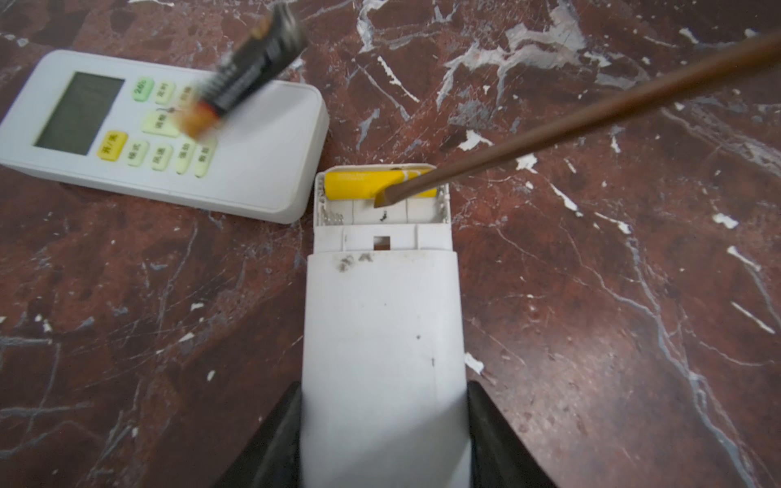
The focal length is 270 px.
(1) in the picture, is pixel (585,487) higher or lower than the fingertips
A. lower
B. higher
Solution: A. lower
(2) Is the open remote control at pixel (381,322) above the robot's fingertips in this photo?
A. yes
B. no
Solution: A. yes
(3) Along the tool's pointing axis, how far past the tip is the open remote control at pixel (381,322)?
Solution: 6 millimeters
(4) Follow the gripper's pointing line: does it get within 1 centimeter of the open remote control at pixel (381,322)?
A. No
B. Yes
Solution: A. No
